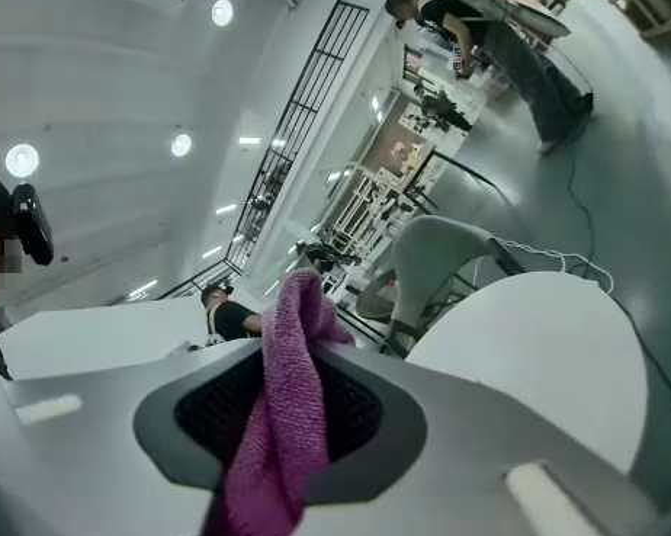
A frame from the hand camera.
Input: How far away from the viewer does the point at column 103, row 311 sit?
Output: Roughly 212.7 centimetres.
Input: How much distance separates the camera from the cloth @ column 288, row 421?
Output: Roughly 8.0 centimetres.
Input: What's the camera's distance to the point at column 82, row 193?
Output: Roughly 221.1 centimetres.
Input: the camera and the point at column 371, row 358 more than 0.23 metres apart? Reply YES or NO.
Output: NO.
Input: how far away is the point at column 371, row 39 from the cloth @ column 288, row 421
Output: Roughly 519.3 centimetres.
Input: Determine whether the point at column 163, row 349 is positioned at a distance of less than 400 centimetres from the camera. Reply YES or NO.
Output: YES.
